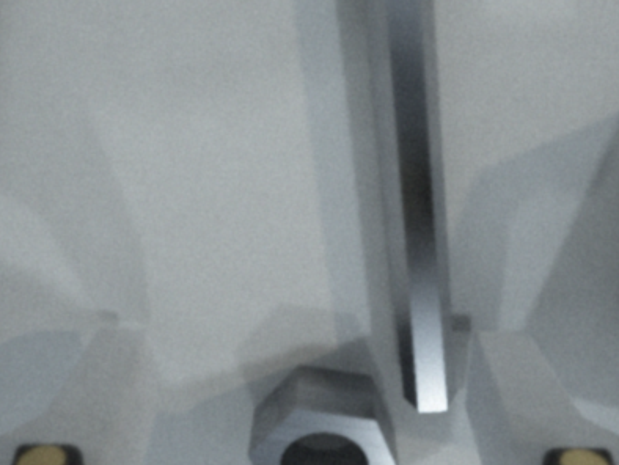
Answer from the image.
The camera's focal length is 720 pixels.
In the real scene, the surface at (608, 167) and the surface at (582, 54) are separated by 16 mm, point to point.
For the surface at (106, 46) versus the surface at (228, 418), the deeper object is the surface at (228, 418).
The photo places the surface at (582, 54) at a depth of 88 mm.
